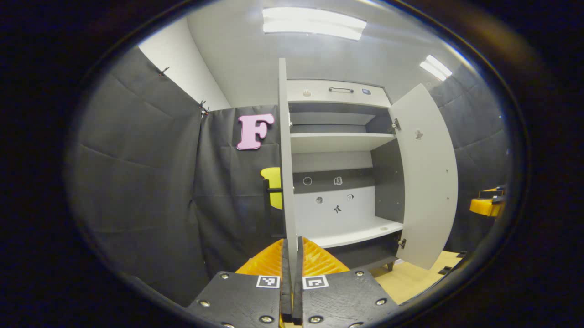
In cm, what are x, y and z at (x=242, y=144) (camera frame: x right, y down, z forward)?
(-35.8, -18.2, 102.1)

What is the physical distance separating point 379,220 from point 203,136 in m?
1.388

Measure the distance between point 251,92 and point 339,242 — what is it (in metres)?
2.756

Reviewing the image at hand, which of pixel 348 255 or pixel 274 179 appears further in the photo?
pixel 274 179

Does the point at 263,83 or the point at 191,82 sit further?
the point at 263,83

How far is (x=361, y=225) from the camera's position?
644 mm

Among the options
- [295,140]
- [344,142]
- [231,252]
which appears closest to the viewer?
[295,140]

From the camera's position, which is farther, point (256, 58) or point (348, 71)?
point (348, 71)

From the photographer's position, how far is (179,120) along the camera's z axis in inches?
29.83

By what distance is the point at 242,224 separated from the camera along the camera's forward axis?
0.915 meters

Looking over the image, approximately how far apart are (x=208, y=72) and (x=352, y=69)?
2.193 m

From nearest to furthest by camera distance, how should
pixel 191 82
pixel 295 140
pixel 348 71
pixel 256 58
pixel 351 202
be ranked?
pixel 295 140 < pixel 351 202 < pixel 191 82 < pixel 256 58 < pixel 348 71

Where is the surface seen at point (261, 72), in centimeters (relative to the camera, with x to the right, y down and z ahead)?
(-44.8, -163.4, 176.1)

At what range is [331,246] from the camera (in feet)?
1.443

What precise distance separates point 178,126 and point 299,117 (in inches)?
32.49

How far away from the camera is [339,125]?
2.730ft

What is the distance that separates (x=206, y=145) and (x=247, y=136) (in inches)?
13.29

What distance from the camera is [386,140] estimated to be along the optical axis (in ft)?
1.907

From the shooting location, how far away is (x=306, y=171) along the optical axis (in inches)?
30.45

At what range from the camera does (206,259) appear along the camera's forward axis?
785 mm

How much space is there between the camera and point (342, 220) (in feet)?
2.421

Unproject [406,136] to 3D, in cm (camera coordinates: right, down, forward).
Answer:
(47.4, -13.7, 44.9)

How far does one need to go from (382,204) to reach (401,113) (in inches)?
21.69
